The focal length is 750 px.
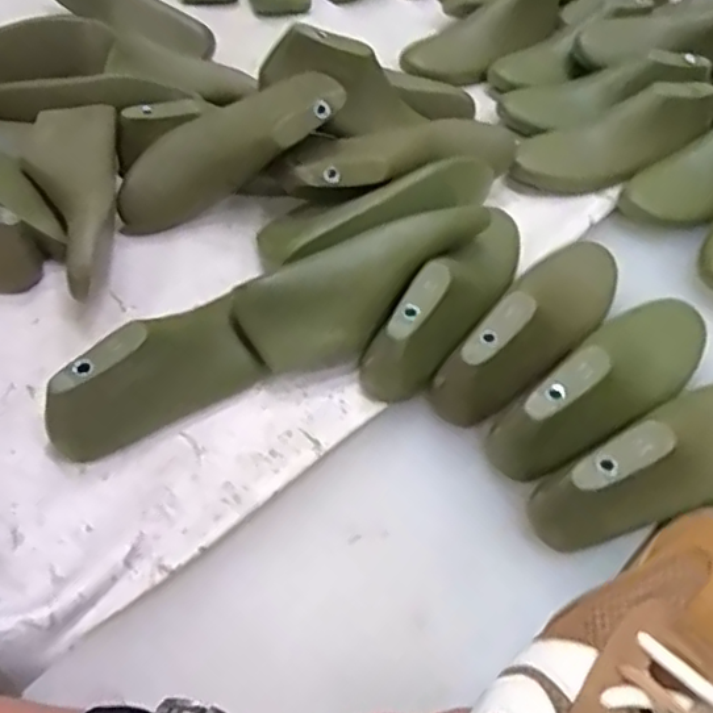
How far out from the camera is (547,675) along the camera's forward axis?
0.312 meters

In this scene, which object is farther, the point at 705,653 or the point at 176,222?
the point at 176,222

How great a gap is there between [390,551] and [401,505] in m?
0.040

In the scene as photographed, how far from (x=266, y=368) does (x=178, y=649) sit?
0.254 meters

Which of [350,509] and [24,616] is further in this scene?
[350,509]

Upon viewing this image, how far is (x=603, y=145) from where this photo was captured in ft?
3.074

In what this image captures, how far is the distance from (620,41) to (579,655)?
3.007ft

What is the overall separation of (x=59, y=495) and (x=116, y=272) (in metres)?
0.249

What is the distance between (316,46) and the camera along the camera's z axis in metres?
0.807

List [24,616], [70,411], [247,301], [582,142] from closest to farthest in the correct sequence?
1. [24,616]
2. [70,411]
3. [247,301]
4. [582,142]

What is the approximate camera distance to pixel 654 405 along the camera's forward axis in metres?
0.728

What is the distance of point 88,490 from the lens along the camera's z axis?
24.86 inches

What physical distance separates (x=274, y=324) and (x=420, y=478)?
188mm

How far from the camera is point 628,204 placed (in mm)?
906

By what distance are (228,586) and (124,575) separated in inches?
3.28

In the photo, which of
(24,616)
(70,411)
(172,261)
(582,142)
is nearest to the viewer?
(24,616)

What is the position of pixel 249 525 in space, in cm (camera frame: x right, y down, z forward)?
(-9.1, 13.9, 62.7)

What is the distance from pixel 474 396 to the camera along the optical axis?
2.291ft

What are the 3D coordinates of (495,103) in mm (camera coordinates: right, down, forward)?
(185, -345, 1019)

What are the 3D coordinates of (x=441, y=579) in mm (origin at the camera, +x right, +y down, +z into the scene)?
(67, 183, 650)

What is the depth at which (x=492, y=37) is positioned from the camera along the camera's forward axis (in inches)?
41.07

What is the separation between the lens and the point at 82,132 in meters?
0.804

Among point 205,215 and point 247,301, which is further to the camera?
point 205,215
